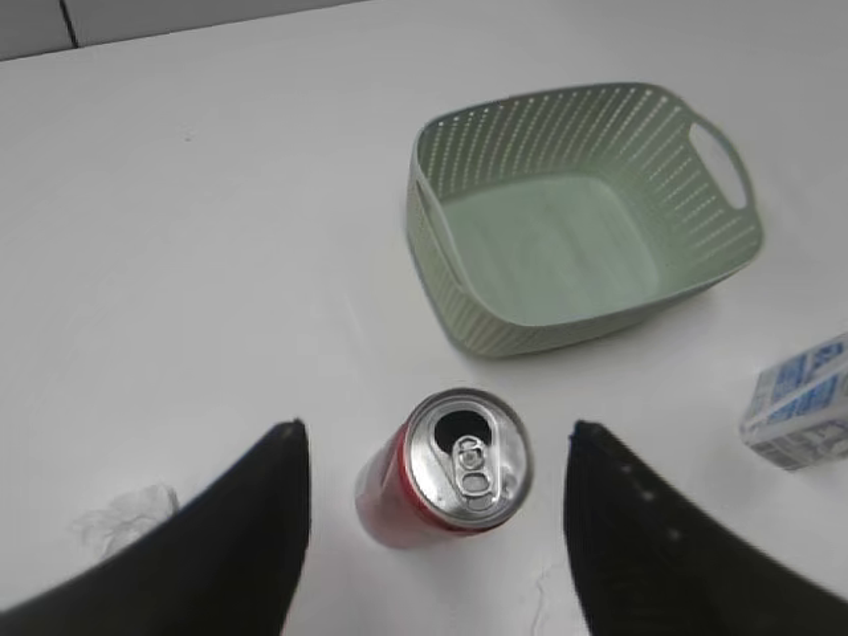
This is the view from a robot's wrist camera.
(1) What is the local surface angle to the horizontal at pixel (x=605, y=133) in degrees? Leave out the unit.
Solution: 85
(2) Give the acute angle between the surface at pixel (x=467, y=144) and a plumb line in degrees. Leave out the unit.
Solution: 7
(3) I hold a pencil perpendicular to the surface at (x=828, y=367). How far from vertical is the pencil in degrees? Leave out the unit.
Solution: 89
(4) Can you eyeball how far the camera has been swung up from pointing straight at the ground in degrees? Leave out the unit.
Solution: 26
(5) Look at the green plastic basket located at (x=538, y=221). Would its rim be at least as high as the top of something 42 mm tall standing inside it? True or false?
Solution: True
